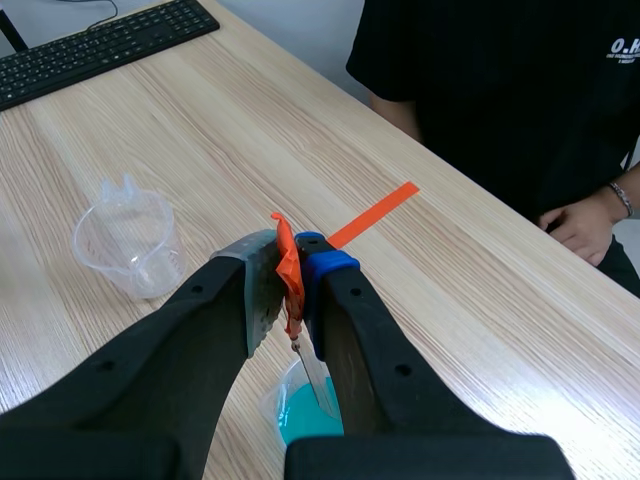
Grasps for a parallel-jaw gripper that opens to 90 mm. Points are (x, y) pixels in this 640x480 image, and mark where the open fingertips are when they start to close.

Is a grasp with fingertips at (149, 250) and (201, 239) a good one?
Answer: Yes

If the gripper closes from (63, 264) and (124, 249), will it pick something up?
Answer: Yes

